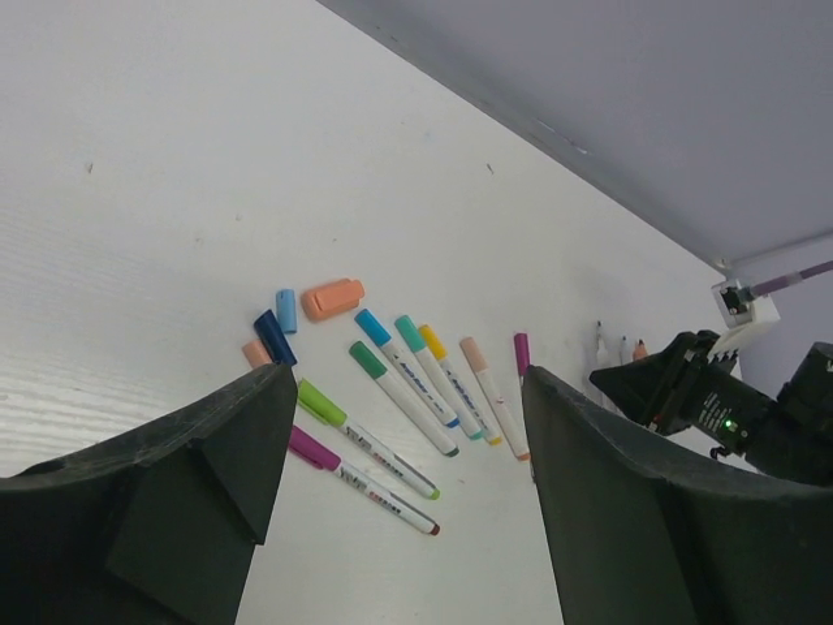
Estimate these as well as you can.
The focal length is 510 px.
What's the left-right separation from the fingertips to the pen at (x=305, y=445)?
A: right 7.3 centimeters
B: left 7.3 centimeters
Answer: B
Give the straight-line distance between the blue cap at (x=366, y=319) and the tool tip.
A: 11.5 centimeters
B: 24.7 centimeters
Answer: B
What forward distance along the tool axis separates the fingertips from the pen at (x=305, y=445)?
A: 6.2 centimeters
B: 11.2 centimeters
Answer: A
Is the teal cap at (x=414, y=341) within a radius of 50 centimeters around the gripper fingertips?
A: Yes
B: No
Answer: A
